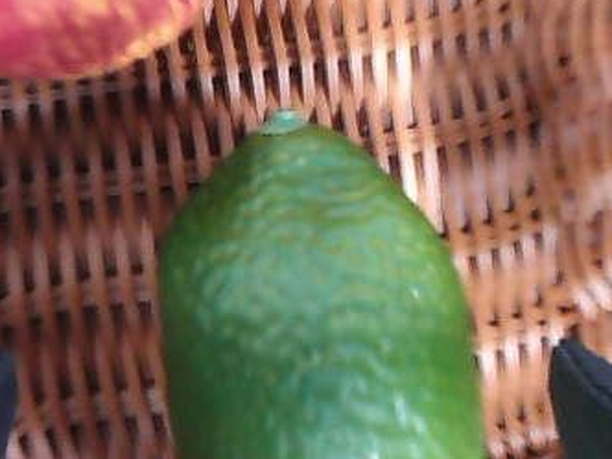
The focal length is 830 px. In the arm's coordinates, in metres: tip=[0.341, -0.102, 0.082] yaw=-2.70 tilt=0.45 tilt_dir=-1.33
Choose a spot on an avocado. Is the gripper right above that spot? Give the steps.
Avocado: pixel (319, 367)
Where the gripper would land: (293, 368)
Gap right in the image ~ 0.003 m
Gap up in the image ~ 0.001 m
Image right, in the arm's axes = (cos(yaw), sin(yaw)) = (cos(-2.70), sin(-2.70)) = (-0.904, -0.427)
Image up, in the arm's axes = (-sin(yaw), cos(yaw)) = (0.427, -0.904)
Move = gap right * image right + gap up * image up = 0.003 * (-0.904, -0.427) + 0.001 * (0.427, -0.904) = (-0.002, -0.002) m
Goal = tip + move = (0.341, -0.102) + (-0.002, -0.002) = (0.339, -0.104) m
Distance to move = sqrt((-0.002)**2 + (-0.002)**2) = 0.003 m
Lined up (within 0.02 m)? 0.003 < 0.02, so yes
